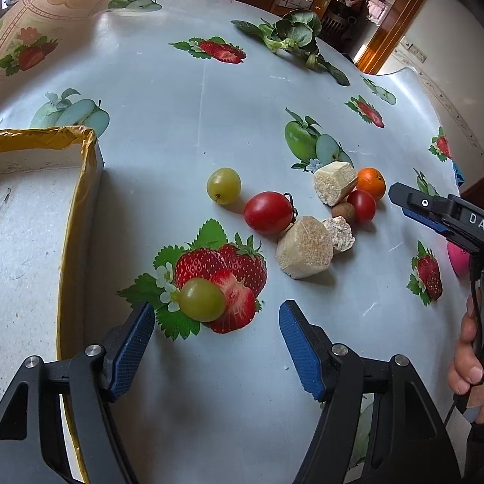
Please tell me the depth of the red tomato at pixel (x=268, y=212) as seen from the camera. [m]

Somewhere near 0.145 m.

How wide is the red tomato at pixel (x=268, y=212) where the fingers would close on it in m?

roughly 0.034 m

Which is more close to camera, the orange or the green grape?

Looks like the green grape.

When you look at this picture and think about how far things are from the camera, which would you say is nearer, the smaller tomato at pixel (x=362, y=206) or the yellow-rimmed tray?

That would be the yellow-rimmed tray.

